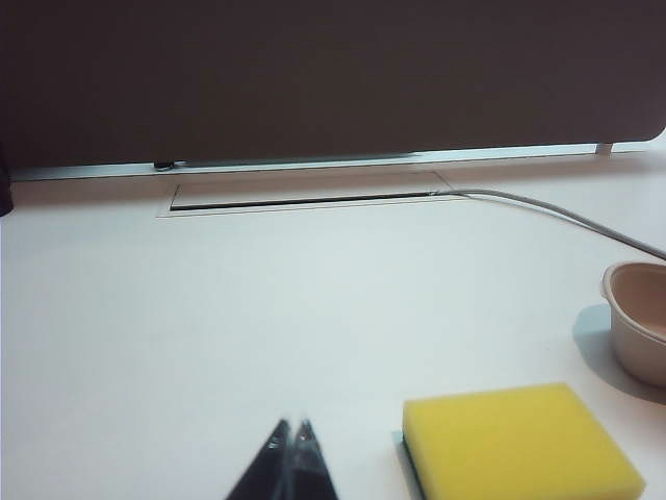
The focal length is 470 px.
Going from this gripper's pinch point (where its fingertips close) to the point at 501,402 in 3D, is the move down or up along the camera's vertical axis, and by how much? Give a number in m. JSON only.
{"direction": "down", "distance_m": 0.049}

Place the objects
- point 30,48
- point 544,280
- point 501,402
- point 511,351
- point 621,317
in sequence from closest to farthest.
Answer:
point 501,402, point 621,317, point 511,351, point 544,280, point 30,48

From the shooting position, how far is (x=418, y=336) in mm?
371

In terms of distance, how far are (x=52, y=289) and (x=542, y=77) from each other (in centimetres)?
67.8

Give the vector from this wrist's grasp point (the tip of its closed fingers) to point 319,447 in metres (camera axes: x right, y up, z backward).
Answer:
(-0.004, -0.077, -0.184)

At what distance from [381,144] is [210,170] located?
25.5cm

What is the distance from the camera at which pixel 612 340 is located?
342mm

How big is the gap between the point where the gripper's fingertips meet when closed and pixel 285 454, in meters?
0.006

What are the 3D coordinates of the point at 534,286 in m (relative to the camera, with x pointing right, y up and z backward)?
(0.178, -0.033, -0.438)

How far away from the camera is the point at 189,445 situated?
0.278 meters

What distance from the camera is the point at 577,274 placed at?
0.460m

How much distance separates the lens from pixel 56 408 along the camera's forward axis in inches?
11.75

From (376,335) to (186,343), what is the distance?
0.475 feet

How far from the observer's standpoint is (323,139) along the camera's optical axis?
0.680 meters

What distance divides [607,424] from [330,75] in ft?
1.683

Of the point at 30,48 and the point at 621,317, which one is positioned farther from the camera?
the point at 30,48

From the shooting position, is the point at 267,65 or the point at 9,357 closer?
the point at 9,357

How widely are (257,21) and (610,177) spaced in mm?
549

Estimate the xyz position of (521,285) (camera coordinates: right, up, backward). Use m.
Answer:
(0.167, -0.032, -0.440)

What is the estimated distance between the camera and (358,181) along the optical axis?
673mm

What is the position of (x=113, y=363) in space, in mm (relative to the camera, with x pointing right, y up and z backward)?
(-162, -79, -337)

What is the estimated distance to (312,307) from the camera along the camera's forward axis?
402 millimetres

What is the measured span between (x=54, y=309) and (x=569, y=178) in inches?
26.45

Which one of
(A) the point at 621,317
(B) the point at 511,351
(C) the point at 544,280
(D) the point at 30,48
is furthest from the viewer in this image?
(D) the point at 30,48

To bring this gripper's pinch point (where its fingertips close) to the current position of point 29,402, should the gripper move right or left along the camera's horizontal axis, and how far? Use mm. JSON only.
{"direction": "left", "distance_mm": 190}

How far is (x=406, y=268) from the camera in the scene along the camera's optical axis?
0.465 metres

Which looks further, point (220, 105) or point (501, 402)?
point (220, 105)
